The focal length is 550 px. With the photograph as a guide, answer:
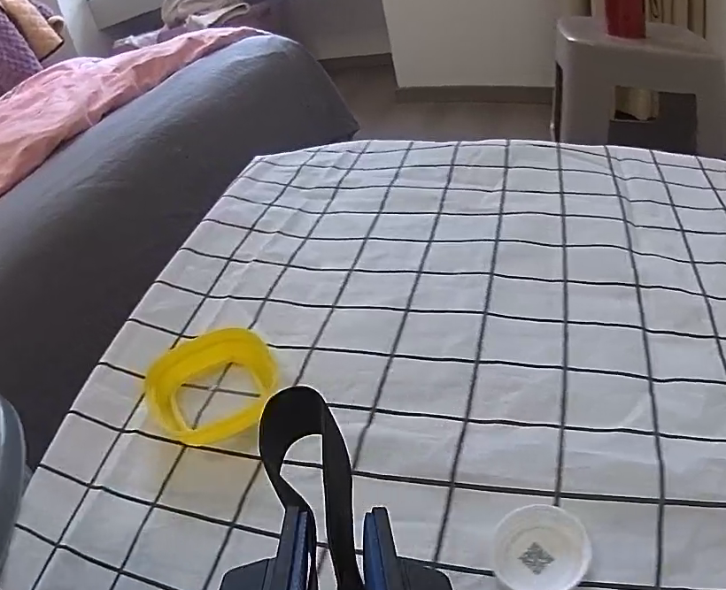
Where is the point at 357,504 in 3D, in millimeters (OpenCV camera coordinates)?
(-2, 92, 227)

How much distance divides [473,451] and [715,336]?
16.6 cm

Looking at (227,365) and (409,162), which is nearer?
(227,365)

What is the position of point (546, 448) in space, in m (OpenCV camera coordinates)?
(0.084, 0.067, 0.229)

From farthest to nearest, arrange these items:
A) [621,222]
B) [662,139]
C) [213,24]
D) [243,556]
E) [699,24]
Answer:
[213,24] → [699,24] → [662,139] → [621,222] → [243,556]

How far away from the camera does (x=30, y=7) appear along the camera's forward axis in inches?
60.50

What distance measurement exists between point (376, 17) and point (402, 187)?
2.08 meters

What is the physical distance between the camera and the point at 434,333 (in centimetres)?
30.5

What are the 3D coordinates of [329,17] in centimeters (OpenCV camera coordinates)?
(-13.2, -127.0, 223.5)

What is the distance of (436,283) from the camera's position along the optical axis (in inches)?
13.40

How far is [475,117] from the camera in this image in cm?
174.6

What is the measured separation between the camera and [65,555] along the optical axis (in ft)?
0.72

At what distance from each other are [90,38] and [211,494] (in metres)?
2.71

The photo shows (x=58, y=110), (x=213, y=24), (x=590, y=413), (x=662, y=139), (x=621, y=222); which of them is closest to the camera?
(x=590, y=413)

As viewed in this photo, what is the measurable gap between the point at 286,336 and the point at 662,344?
0.722 ft

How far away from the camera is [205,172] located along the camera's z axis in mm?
798

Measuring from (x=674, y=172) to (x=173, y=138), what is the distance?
2.106ft

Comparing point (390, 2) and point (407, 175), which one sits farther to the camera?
point (390, 2)

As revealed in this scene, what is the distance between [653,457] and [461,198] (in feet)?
0.86

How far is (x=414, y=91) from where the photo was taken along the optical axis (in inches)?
75.50

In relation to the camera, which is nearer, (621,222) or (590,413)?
(590,413)

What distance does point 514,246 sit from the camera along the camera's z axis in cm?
35.9

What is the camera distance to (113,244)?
63.0 cm
